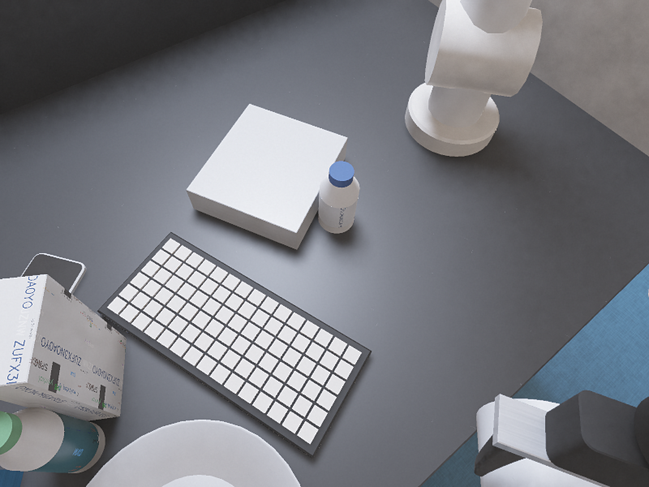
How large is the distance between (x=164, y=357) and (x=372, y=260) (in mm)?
281

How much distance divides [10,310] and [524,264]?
1.862ft

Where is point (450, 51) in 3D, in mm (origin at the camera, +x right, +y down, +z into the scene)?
(157, -239, 530)

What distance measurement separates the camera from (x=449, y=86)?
584 mm

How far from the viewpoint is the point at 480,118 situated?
65.4 cm

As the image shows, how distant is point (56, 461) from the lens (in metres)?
0.371

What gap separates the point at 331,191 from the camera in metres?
0.517

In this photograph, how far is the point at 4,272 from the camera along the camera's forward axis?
536 mm

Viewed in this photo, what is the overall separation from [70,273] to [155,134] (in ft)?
0.813

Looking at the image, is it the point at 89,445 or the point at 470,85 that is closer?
the point at 89,445

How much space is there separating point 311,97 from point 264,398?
1.585 ft

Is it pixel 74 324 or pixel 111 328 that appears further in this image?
pixel 111 328

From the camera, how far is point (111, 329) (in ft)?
1.514

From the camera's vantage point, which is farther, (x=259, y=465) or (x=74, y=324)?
(x=259, y=465)

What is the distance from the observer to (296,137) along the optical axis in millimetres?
607

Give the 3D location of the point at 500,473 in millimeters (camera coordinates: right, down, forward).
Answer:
(101, 131, 243)

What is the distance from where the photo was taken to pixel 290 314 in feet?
1.669
